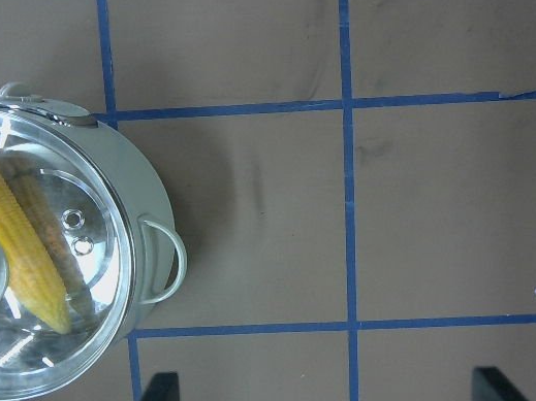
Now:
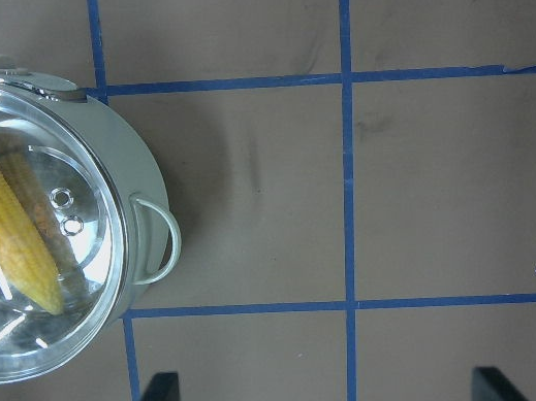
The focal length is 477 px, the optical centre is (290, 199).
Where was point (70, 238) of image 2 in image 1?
[79, 258]
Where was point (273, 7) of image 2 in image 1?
[276, 37]
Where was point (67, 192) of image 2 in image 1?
[78, 213]
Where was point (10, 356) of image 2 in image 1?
[19, 374]
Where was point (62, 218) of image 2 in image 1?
[72, 238]
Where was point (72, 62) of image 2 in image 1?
[84, 89]
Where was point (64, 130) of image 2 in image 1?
[76, 154]
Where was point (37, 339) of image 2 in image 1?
[44, 358]
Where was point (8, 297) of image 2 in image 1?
[17, 316]
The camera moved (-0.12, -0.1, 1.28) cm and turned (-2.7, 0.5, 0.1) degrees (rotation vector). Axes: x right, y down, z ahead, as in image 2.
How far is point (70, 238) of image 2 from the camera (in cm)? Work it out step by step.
Match in image 1: (79, 258)
Lens distortion: small
Corrected for the turn = (79, 258) rotated by (2.7, -0.5, -0.1) degrees = (75, 236)
Disparity in x = 75 − 70 = 5 px, too small to triangulate
Depth ≈ 42.1 cm
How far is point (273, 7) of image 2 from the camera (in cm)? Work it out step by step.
Match in image 1: (276, 37)
Lens distortion: small
Corrected for the turn = (276, 37) rotated by (2.7, -0.5, -0.1) degrees = (271, 11)
Disparity in y = 11 − 7 = 4 px, too small to triangulate
Depth ≈ 45.4 cm
